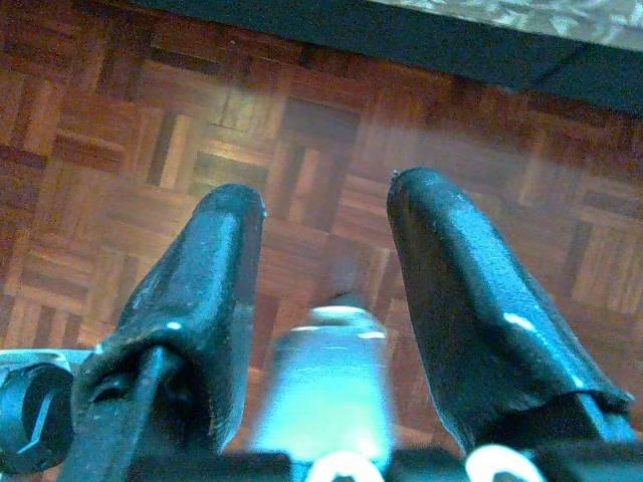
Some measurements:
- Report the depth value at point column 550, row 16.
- 18.3 in
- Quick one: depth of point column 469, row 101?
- 26.7 in
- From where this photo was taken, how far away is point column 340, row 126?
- 27.7 in
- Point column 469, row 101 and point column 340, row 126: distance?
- 8.7 in
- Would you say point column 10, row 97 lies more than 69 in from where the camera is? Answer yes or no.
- no
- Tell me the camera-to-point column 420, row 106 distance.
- 27.0 in
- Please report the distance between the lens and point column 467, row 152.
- 26.9 in
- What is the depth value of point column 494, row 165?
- 26.7 in
